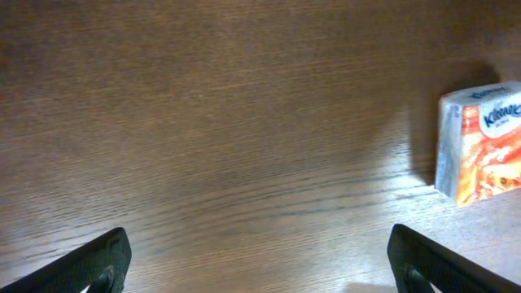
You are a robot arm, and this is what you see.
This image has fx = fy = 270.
### Quick one: lateral offset from the jaws to the small crinkled packet located at (478, 165)? (Unit: inches) Use signs: + is right.
5.6

### How far ahead of the fingertips, along the gripper's axis, is the small crinkled packet located at (478, 165)? (Unit: inches)
3.1

